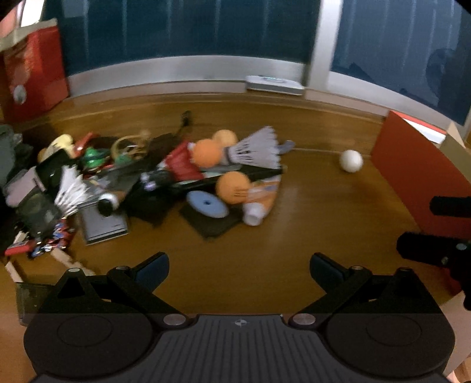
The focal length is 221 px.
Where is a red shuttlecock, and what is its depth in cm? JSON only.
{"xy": [182, 164], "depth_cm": 28.4}
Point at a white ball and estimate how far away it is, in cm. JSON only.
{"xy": [351, 161], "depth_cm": 33.8}
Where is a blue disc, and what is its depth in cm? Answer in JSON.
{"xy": [207, 204], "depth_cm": 26.2}
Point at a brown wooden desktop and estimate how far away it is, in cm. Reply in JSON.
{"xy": [265, 242], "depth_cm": 24.4}
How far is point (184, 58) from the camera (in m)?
0.38
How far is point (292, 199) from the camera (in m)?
0.30
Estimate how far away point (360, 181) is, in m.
0.34
